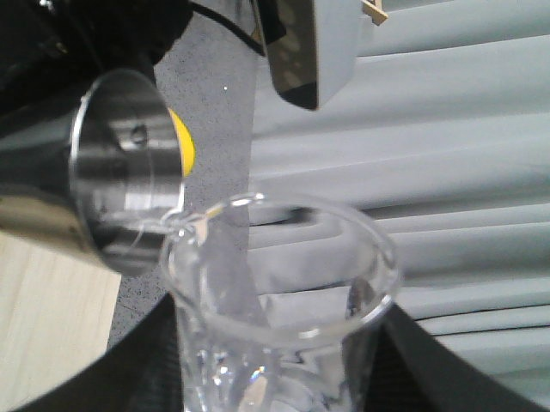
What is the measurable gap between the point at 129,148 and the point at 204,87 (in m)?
0.543

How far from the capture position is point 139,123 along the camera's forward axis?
11.0cm

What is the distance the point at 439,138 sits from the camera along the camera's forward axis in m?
0.755

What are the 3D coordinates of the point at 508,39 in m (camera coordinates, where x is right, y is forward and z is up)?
(0.408, 0.752, 0.278)

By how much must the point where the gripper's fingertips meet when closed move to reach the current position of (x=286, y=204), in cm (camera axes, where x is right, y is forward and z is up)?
(0.2, 3.1, 2.9)

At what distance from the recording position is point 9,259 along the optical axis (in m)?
0.262

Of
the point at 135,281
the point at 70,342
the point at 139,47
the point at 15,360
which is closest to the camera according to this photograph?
the point at 139,47

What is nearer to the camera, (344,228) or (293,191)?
(344,228)

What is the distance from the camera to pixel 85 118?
9.2cm

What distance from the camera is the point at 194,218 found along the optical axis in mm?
87

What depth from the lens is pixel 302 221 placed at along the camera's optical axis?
14.1 cm

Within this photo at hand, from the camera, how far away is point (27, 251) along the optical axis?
0.275m

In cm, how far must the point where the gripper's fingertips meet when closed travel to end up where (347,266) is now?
2.3

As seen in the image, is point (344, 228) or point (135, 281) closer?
point (344, 228)

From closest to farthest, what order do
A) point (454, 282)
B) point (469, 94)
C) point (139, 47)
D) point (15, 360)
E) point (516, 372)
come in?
point (139, 47), point (15, 360), point (516, 372), point (454, 282), point (469, 94)

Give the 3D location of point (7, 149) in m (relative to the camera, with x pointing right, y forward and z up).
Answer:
(-0.058, 0.090, 0.010)

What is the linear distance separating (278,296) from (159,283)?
0.362 m

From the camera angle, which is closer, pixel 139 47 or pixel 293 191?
pixel 139 47

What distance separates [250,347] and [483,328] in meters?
0.578

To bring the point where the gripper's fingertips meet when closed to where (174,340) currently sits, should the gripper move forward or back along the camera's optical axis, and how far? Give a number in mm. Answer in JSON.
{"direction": "back", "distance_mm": 28}

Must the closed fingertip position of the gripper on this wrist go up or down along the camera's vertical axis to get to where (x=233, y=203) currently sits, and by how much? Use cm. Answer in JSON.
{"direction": "up", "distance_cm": 3.0}

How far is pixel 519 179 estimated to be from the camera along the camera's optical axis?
645 mm

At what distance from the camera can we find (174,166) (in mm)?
119

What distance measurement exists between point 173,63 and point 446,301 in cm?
48.1

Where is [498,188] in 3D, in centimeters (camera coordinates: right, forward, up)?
(34.1, 65.5, 1.3)

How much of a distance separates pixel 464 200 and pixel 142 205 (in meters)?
0.651

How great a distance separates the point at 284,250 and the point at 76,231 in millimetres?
61
